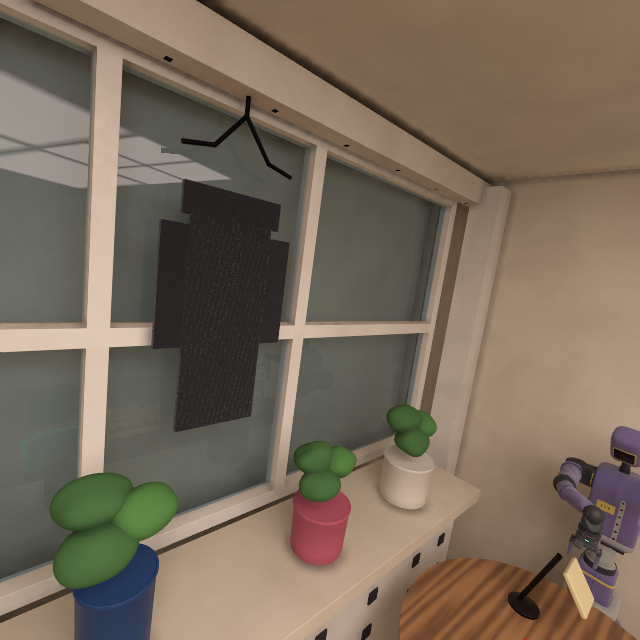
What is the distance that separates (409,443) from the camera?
5.202ft

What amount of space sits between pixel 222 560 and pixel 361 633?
0.745 metres

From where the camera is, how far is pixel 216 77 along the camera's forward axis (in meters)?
1.045

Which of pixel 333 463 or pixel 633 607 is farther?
pixel 633 607

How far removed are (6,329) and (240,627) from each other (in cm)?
105.5

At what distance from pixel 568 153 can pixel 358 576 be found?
2.029 metres

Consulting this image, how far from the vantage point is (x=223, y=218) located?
1.175 meters

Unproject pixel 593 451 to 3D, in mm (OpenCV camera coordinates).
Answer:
(1442, 693, 1863)

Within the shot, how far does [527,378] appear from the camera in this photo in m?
2.095

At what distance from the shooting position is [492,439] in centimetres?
224.2

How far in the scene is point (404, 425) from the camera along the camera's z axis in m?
1.618

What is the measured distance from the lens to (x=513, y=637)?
1268 millimetres

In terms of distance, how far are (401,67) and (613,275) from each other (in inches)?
59.50

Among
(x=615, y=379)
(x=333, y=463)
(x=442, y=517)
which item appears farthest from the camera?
(x=615, y=379)

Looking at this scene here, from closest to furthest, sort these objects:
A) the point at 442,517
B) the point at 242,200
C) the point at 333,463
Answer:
the point at 242,200, the point at 333,463, the point at 442,517

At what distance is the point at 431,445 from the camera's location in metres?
2.402

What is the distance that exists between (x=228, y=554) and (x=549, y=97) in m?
1.976

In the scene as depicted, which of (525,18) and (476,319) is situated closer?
(525,18)

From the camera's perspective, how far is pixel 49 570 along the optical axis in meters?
1.104

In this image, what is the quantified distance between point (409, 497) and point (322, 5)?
185.5 centimetres

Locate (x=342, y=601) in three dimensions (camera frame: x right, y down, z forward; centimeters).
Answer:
(7.6, 95.2, 119.5)

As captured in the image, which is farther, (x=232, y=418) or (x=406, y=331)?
(x=406, y=331)

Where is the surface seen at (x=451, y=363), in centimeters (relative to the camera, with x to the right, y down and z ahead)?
(85.4, 28.3, 229.7)
